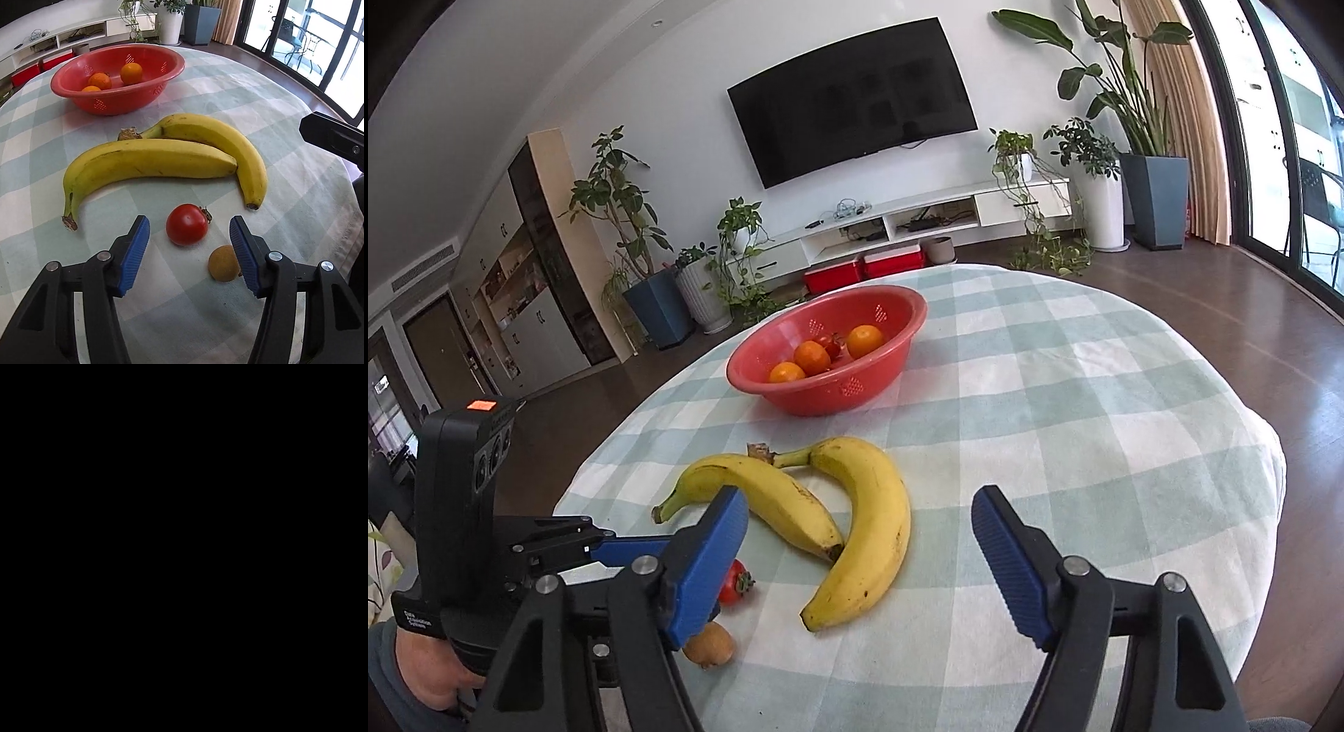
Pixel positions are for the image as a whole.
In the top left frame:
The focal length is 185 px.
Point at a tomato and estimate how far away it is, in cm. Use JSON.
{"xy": [186, 224], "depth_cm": 12.9}
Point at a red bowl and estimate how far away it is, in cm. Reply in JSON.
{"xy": [117, 101], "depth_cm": 19.0}
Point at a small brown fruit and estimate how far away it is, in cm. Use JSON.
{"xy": [224, 263], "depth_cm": 11.9}
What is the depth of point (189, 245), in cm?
13.5
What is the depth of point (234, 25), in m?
1.853
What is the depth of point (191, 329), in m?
0.101
